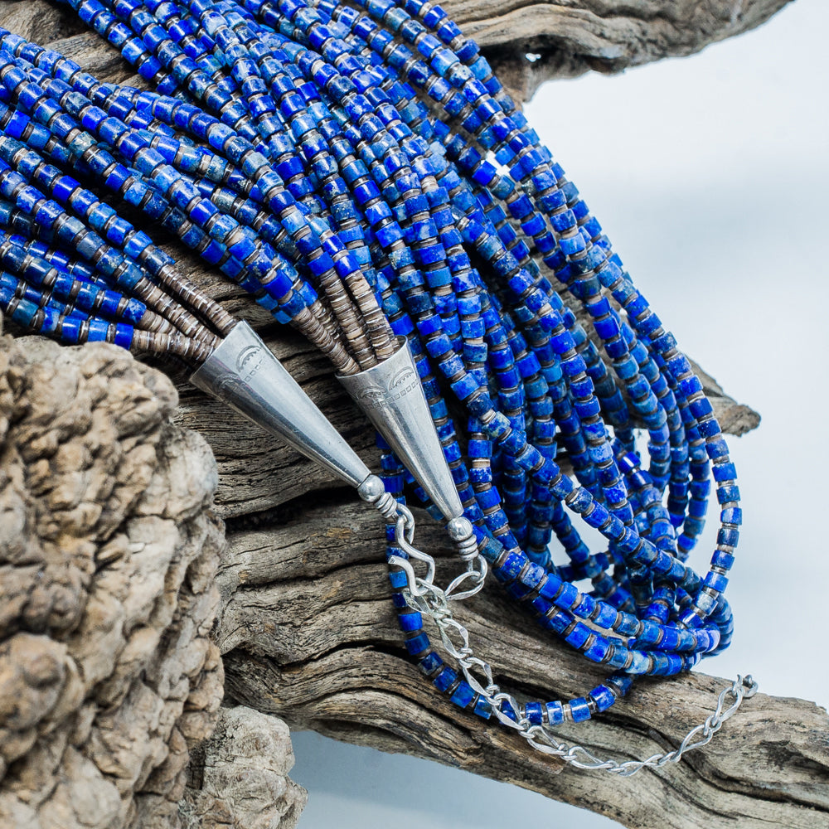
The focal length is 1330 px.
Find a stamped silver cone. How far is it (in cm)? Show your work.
Position in the image: (406, 424)
Edges: (375, 366), (456, 516)
Apparent size = sqrt((456 - 375)^2 + (516 - 366)^2) = 170 px
Physical size: about 3.2 cm
Depth = focal length * physical size / apparent size = 1330 * 3.2 / 170 = 25.0 cm
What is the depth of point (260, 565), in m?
0.25
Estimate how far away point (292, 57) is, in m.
0.27
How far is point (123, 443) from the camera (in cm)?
20.8
